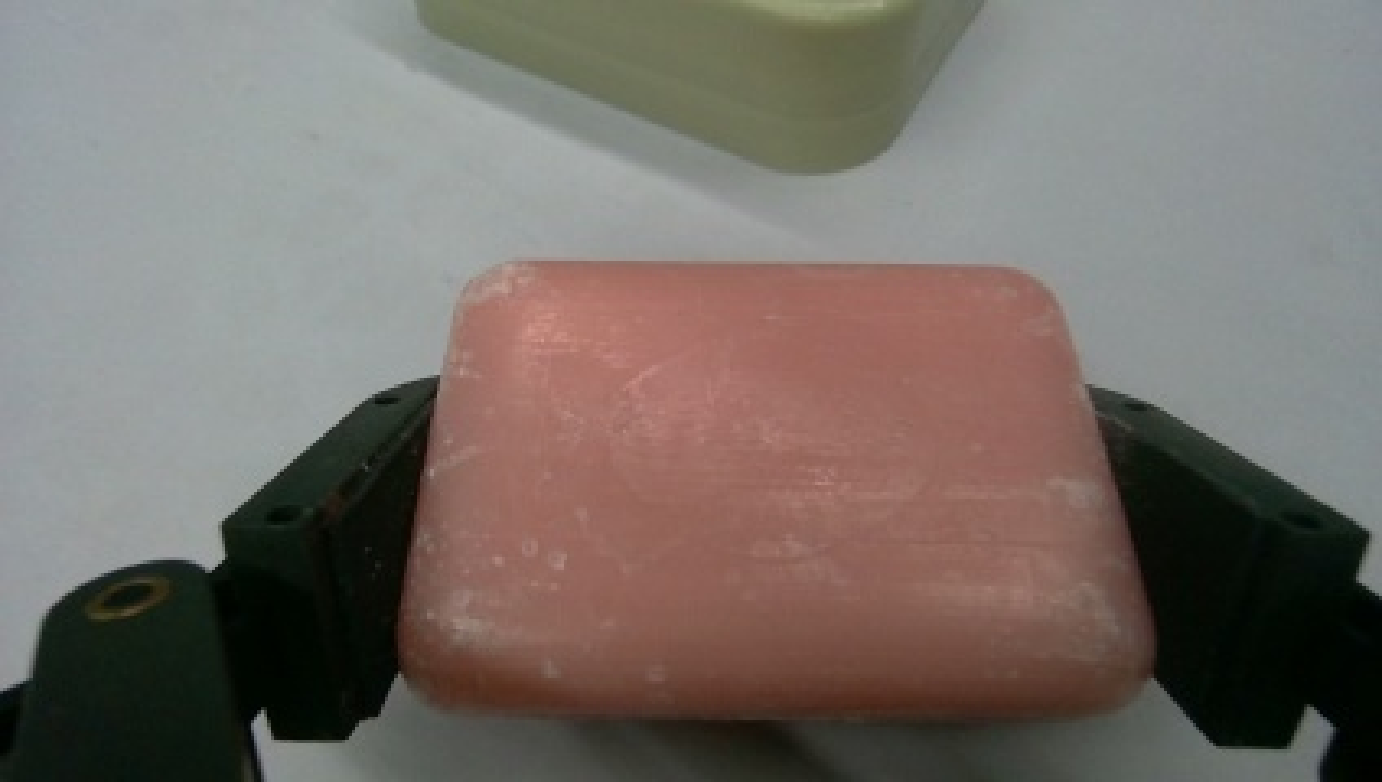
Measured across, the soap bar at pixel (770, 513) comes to 5.0 cm.
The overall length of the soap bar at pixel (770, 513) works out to 7.2 cm.
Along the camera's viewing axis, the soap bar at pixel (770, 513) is 7.0 cm out.
